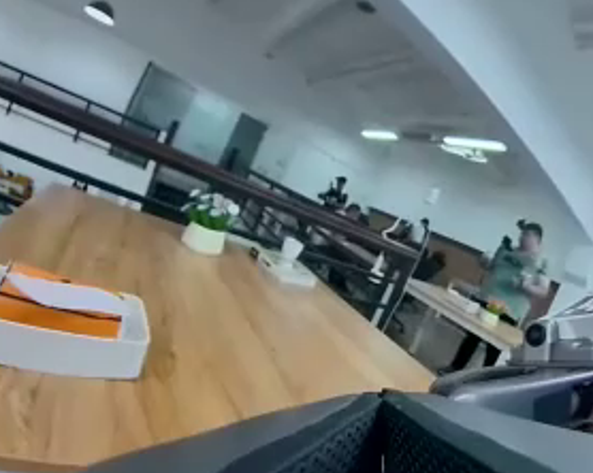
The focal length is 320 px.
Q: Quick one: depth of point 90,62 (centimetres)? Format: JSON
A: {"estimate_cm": 549.7}
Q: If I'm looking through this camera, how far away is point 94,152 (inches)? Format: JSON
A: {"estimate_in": 225.3}
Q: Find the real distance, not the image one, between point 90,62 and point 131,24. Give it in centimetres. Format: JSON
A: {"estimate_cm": 104.9}
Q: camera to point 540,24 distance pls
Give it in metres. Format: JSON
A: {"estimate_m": 1.925}
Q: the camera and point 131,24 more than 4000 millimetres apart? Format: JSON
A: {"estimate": true}
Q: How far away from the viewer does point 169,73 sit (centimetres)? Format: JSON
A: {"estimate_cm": 622.4}
